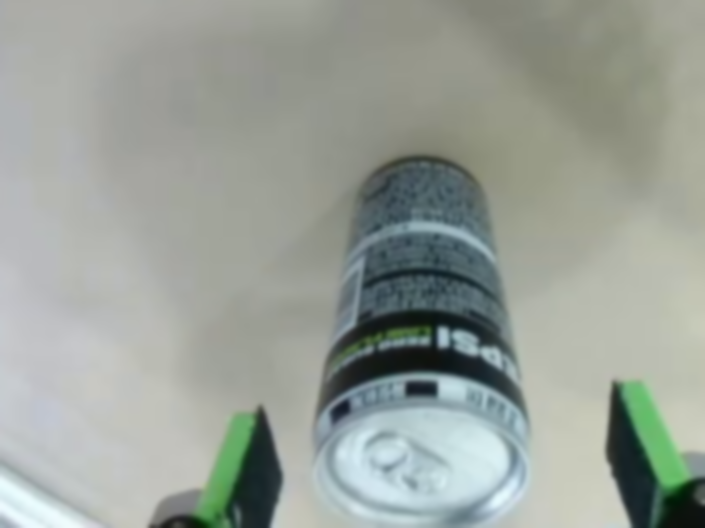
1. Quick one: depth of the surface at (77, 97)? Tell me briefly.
Close to 246 mm.
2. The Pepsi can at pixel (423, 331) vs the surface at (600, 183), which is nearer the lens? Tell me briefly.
That would be the Pepsi can at pixel (423, 331).
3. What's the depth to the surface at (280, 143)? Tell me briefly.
250 mm or so.
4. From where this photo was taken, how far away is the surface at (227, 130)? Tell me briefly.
The camera is 249 mm from the surface at (227, 130).
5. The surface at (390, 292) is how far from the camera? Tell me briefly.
Looks like 155 mm.
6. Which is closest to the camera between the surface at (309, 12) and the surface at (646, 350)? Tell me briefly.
The surface at (309, 12) is nearer.
